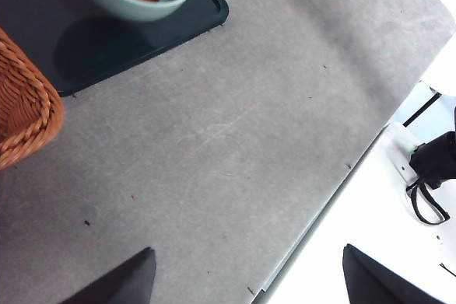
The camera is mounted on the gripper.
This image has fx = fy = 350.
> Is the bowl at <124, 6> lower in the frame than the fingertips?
No.
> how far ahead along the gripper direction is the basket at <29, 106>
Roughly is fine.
15 centimeters along the approach axis.
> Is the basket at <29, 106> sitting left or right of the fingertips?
I'm going with left.
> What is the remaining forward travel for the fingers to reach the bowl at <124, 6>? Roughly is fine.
Approx. 23 centimeters.
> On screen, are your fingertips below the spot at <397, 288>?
No.
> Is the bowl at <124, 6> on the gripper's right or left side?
My answer: left.
